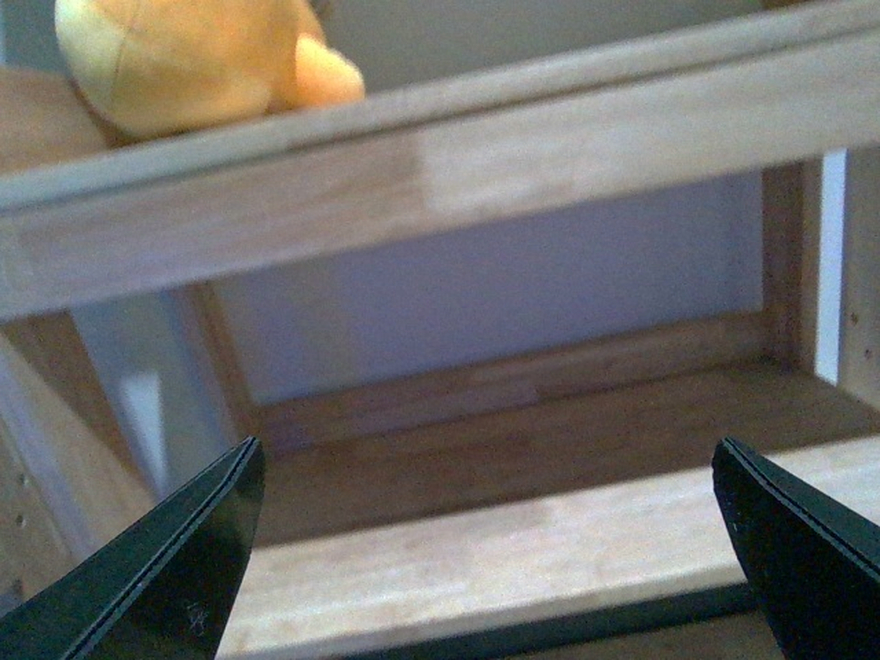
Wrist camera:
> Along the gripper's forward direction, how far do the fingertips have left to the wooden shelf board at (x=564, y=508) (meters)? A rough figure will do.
0.24 m
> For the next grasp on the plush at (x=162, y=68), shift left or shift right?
left
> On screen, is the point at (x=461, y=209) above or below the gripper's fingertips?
above
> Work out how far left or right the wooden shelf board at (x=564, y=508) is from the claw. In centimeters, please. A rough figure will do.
9 cm right
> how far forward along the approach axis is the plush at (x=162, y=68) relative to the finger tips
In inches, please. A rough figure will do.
10 in
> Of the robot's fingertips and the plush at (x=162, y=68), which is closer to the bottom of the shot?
the robot's fingertips
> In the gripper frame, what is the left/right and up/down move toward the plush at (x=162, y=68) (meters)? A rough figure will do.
0.16 m left / 0.05 m up
